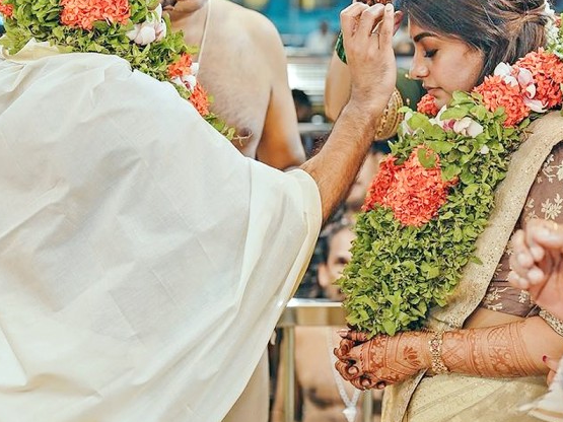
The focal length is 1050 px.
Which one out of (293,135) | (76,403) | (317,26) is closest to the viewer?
(76,403)

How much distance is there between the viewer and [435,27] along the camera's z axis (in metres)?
2.39

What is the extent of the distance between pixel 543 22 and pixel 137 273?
1092 mm

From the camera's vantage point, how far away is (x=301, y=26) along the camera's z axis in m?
14.9

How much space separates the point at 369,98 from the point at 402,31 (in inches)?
283

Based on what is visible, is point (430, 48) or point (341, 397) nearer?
point (430, 48)

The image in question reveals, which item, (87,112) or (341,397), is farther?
(341,397)

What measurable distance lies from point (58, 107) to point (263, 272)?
0.56m

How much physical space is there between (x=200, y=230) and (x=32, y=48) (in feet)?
1.90

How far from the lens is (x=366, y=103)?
8.29 feet

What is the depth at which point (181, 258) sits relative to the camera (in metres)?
2.23

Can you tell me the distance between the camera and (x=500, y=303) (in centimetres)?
227

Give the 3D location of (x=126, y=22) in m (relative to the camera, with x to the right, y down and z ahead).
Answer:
(-0.35, -0.43, 2.37)

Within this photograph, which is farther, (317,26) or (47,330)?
(317,26)

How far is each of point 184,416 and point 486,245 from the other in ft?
2.43

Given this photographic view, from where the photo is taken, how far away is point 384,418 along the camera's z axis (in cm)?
246

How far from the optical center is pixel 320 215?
2348mm

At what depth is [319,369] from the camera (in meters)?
3.77

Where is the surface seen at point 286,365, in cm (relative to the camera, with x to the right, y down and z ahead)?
(1, 45, 306)

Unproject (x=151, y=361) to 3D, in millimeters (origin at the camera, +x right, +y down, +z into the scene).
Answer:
(-272, 316, 2219)

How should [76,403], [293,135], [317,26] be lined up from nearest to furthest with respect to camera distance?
[76,403] → [293,135] → [317,26]

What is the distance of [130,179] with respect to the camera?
7.32 ft

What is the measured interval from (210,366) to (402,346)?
42 centimetres
